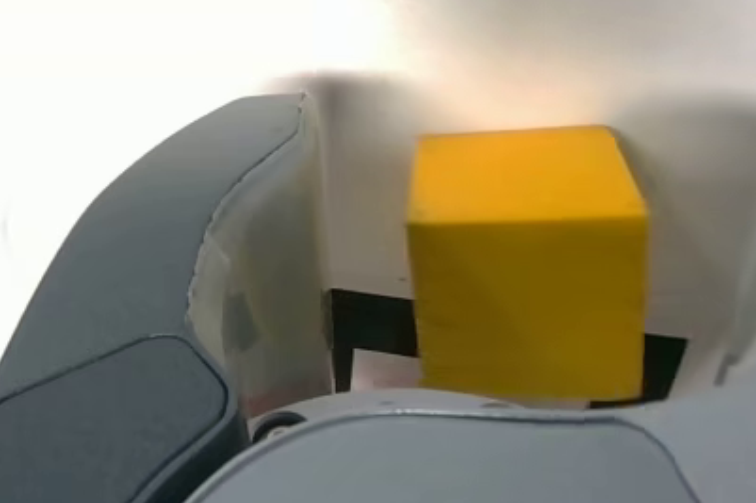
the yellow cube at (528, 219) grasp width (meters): 0.039
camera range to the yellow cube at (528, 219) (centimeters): 12.5
